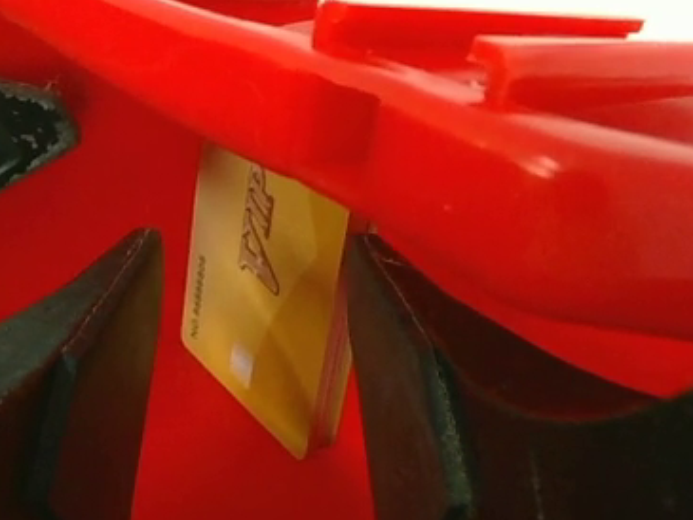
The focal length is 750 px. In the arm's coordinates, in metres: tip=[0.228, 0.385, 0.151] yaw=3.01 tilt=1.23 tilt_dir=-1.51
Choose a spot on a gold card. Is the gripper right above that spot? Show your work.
Gold card: pixel (264, 315)
Going straight down, the gripper lands at: (286, 262)
Offset right in the image: about -0.010 m
Offset up in the image: about -0.010 m
Image right, in the arm's axes = (cos(yaw), sin(yaw)) = (cos(3.01), sin(3.01)) = (-0.991, 0.131)
Image up, in the arm's axes = (-sin(yaw), cos(yaw)) = (-0.131, -0.991)
Move = offset right * image right + offset up * image up = -0.010 * (-0.991, 0.131) + (-0.010) * (-0.131, -0.991) = (0.011, 0.009) m
Target = tip + move = (0.228, 0.385) + (0.011, 0.009) = (0.239, 0.394) m
Length of the move = sqrt(0.011^2 + 0.009^2) = 0.014 m
Lined up (within 0.02 m)? 0.014 < 0.02, so yes
